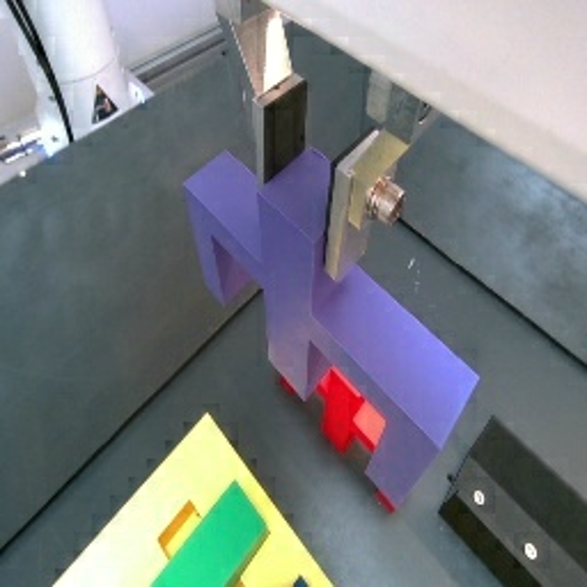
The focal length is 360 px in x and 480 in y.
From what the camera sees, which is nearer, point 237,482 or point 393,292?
point 237,482

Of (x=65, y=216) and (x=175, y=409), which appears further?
(x=175, y=409)

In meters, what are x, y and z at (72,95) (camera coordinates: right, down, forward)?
(-0.264, -0.186, 0.439)

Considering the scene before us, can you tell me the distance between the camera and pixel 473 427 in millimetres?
390

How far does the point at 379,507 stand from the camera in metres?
0.350

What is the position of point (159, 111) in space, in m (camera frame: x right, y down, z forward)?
(-0.139, -0.152, 0.391)

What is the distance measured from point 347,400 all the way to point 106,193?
0.926 feet

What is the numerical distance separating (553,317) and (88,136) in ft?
1.809

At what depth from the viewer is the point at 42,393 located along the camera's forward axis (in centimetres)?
33.4

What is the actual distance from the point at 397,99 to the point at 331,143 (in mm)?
441

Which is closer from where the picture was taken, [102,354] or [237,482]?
[237,482]

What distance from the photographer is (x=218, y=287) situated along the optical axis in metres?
0.243

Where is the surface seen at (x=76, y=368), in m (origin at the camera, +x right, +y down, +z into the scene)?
(-0.206, 0.053, 0.350)

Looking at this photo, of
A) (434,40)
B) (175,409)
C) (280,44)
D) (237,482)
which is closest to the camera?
(434,40)

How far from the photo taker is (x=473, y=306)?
0.468 m

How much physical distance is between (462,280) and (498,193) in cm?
9.8

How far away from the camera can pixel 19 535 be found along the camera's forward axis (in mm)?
333

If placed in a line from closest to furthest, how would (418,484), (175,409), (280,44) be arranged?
(280,44) → (418,484) → (175,409)

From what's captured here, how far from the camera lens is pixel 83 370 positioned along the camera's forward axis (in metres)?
0.353

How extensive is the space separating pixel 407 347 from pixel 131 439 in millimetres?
326

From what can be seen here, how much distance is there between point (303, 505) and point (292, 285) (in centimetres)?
24.6

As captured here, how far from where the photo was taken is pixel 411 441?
14.7 cm

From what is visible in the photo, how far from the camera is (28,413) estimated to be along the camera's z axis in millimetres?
329
